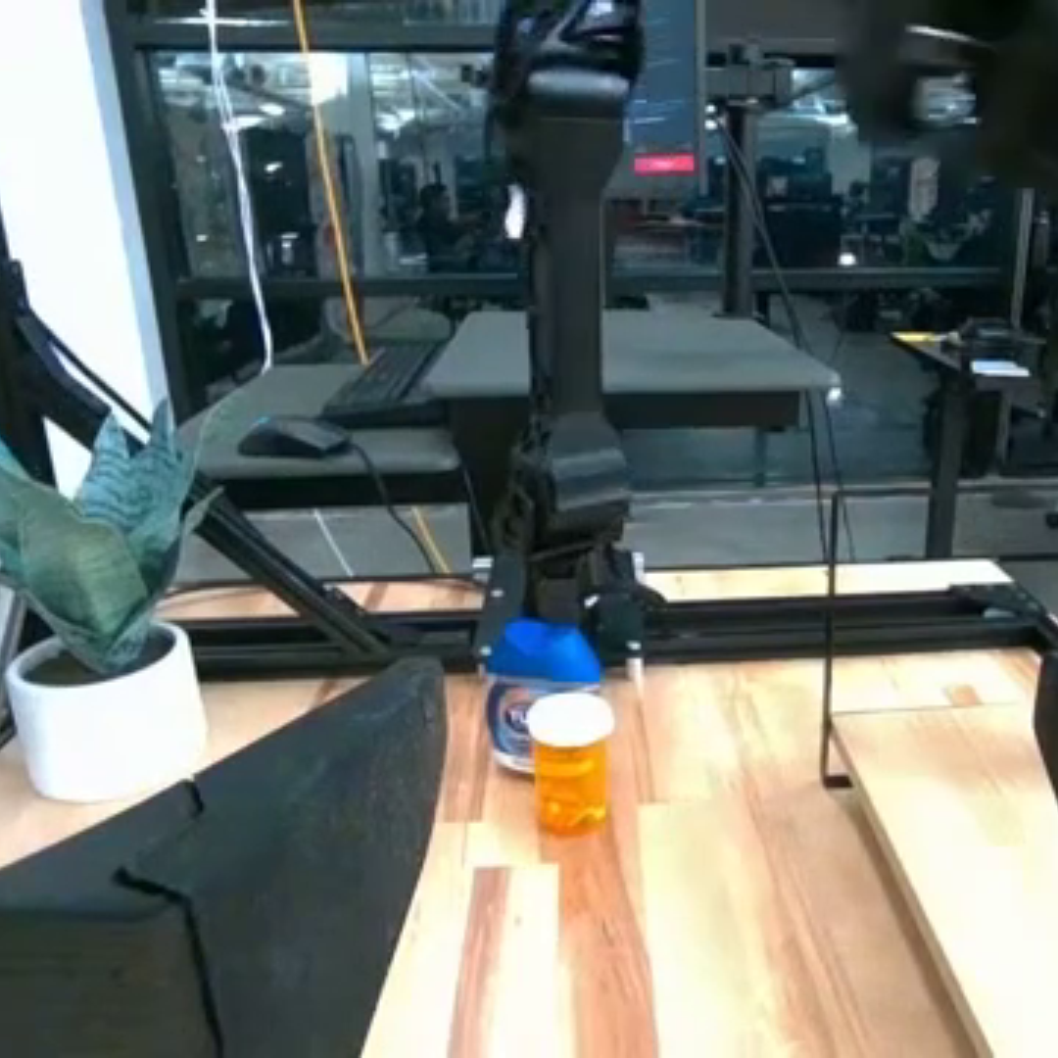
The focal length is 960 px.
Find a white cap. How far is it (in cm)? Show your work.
Pixel: (571, 718)
Edge pixels: (527, 721), (612, 721)
Size in pixels = 612 − 527 = 85 px
Real size ≈ 4.6 cm
Depth = focal length × real size ÷ size in pixels = 960 × 4.6 ÷ 85 = 52.0 cm
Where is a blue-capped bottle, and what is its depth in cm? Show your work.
Pixel: (545, 662)
Edge pixels: (490, 733), (576, 629)
Size in pixels = √((576 − 490)² + (733 − 629)²) = 135 px
Real size ≈ 8.1 cm
Depth = focal length × real size ÷ size in pixels = 960 × 8.1 ÷ 135 = 57.6 cm
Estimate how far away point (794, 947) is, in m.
0.443
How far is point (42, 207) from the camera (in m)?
2.861
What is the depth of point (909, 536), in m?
3.204
